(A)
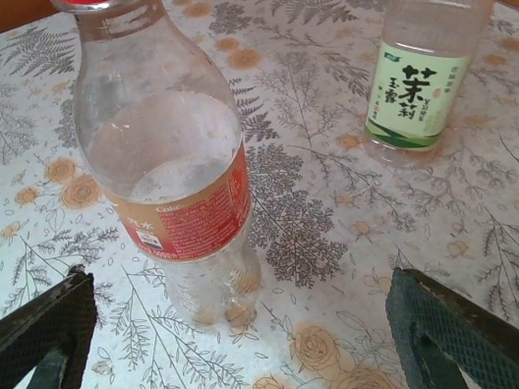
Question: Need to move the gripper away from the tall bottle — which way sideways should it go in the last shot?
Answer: Right

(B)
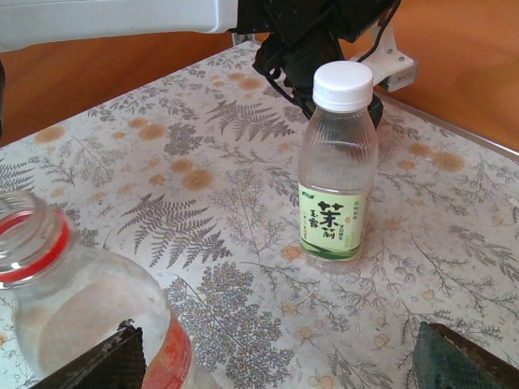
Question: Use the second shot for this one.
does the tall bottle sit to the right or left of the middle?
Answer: Right

